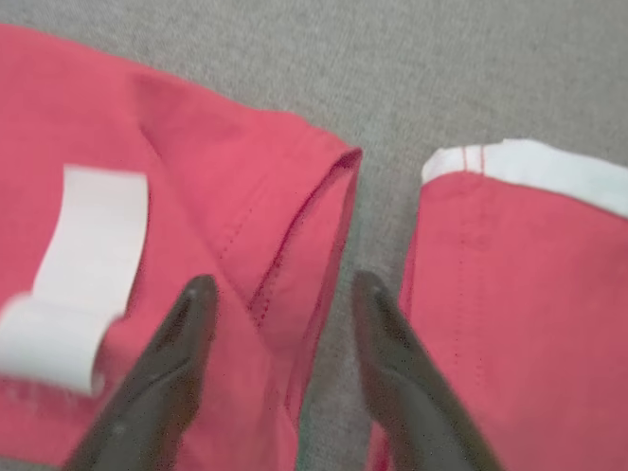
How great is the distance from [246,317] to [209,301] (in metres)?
0.02

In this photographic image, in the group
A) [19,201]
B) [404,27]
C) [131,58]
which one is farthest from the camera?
[404,27]

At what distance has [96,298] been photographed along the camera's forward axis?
4.54 inches

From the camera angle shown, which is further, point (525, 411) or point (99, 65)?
point (99, 65)

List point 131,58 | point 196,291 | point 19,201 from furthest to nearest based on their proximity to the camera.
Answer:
point 131,58 > point 19,201 > point 196,291

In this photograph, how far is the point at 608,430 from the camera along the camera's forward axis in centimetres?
11.2

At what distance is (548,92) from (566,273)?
4.01 inches

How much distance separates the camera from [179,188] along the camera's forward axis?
5.41 inches

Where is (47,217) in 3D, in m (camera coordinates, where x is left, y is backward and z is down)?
(0.075, -0.125, -0.005)

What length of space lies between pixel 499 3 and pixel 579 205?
5.02 inches

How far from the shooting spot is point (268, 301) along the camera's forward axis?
0.418ft

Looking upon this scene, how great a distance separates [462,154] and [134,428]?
113 mm

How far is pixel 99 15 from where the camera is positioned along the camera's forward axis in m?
0.17

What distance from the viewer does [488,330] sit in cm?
11.4

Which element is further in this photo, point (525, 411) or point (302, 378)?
point (302, 378)

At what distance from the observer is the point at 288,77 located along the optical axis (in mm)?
175

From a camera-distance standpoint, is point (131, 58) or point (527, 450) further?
point (131, 58)

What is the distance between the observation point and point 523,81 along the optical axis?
0.19 metres

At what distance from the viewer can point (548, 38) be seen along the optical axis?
0.21 metres

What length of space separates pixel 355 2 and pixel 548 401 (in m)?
0.17

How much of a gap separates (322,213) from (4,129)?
0.10 meters

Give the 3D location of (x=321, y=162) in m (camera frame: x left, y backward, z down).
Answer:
(-0.002, -0.143, -0.022)

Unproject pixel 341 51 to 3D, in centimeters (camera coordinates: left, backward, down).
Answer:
(-1.0, -18.5, -7.1)
